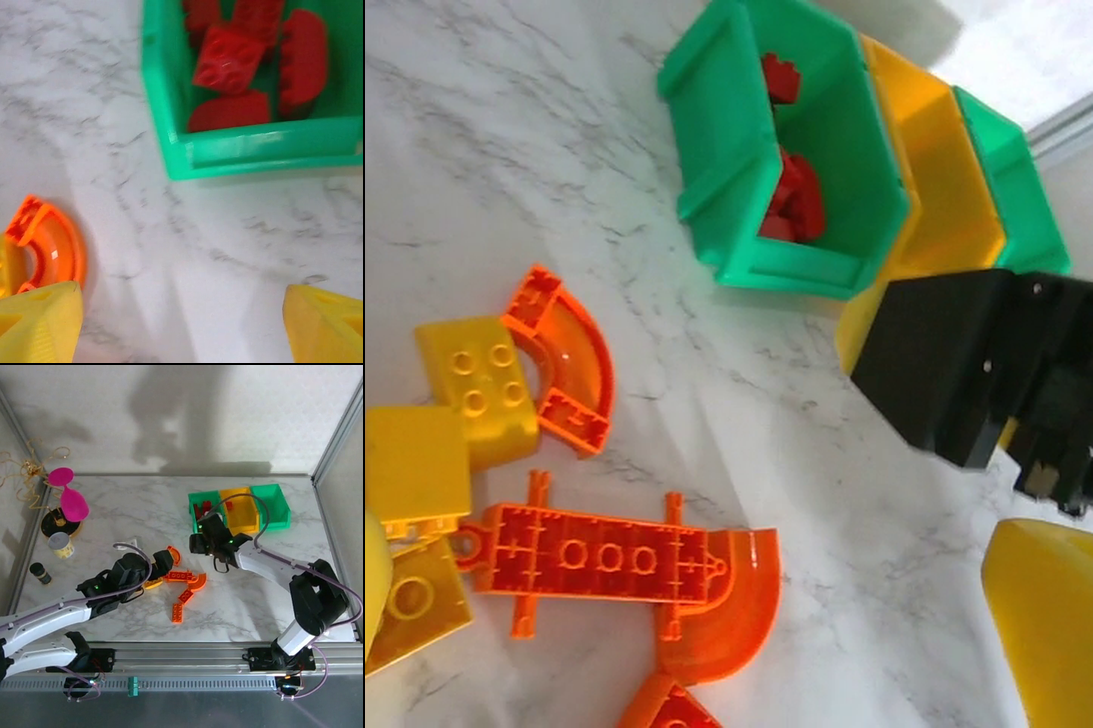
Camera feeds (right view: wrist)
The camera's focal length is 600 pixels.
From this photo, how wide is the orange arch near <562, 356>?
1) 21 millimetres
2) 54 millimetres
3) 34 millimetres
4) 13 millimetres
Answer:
3
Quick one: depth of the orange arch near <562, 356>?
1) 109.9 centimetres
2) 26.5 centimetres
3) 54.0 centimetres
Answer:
2
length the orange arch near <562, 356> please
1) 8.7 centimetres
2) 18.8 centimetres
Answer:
1
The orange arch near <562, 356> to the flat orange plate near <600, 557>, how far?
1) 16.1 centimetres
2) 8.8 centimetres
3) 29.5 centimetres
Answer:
2
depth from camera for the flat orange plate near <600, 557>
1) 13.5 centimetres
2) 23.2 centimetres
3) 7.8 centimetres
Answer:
2
